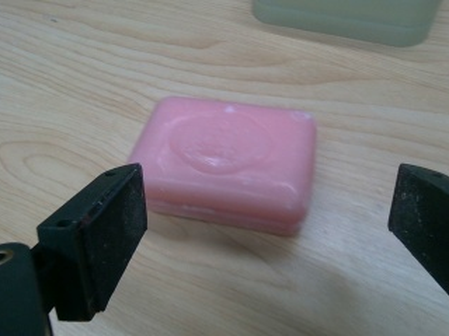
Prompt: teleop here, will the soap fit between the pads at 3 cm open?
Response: no

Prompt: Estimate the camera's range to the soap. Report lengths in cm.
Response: Around 13.0 cm.

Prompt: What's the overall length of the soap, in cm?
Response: I'd say 8.1 cm.

